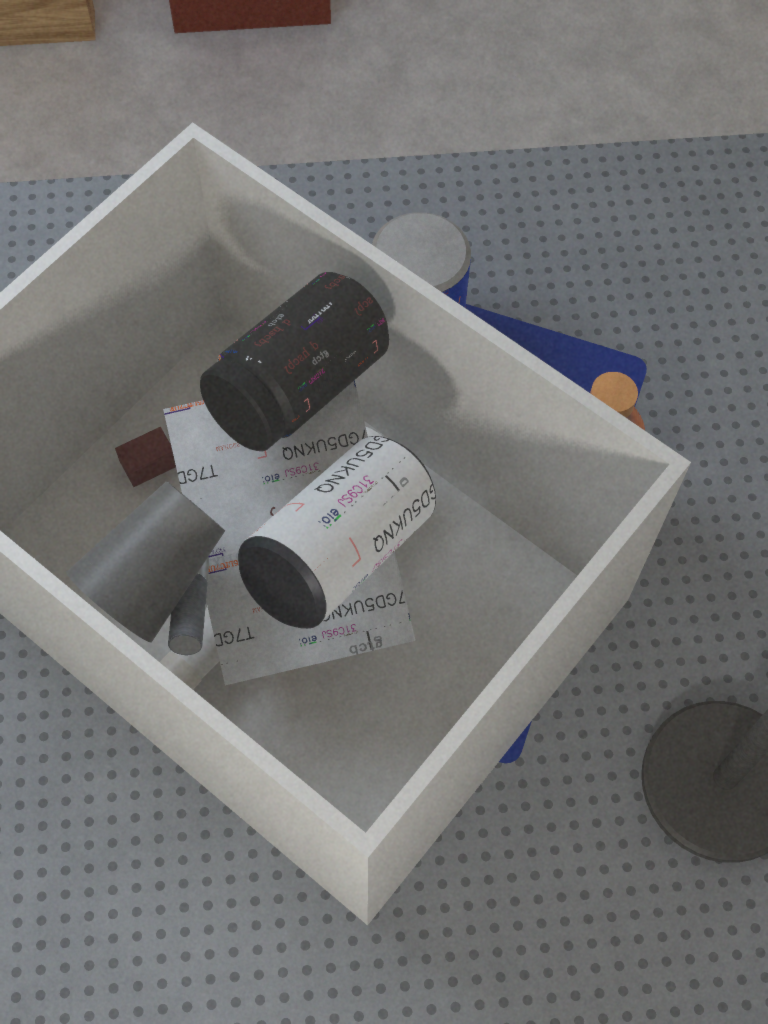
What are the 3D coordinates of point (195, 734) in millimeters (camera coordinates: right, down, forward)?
(-110, 129, 810)

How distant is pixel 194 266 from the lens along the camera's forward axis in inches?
40.56

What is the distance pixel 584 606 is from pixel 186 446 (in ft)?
0.92

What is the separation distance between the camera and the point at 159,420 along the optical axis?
3.542 feet

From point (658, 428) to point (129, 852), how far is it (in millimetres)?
507

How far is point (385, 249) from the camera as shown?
1021mm

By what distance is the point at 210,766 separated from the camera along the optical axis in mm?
866

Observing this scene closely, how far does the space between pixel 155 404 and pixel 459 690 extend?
0.33m

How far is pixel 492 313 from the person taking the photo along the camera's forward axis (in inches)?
44.43

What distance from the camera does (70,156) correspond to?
2.29m

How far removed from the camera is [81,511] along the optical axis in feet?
3.43

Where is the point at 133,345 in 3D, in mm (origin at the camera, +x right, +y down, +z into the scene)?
(-185, -123, 1028)

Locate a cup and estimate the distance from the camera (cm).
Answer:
(148,561), 83.1 cm

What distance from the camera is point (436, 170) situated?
3.905ft

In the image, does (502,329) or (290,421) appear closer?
(290,421)

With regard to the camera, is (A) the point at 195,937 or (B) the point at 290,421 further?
(A) the point at 195,937

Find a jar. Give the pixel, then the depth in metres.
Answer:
(295, 361), 0.844 metres

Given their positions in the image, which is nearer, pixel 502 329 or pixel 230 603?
pixel 230 603

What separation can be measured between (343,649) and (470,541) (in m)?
0.17
